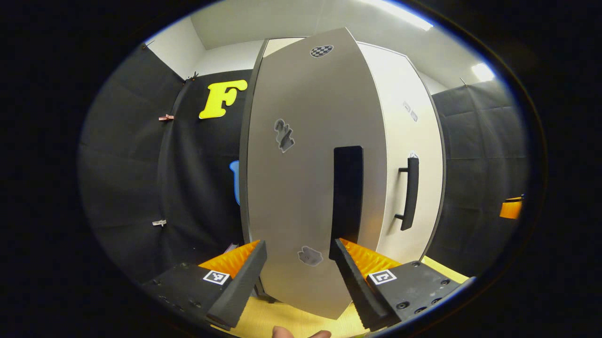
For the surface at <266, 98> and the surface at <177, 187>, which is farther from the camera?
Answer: the surface at <177, 187>
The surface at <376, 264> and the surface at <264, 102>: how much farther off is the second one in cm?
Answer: 20.0 centimetres
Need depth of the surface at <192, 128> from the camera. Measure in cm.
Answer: 73.0 centimetres
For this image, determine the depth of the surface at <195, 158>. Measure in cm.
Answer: 74.0 centimetres
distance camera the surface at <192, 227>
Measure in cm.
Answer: 71.3 centimetres
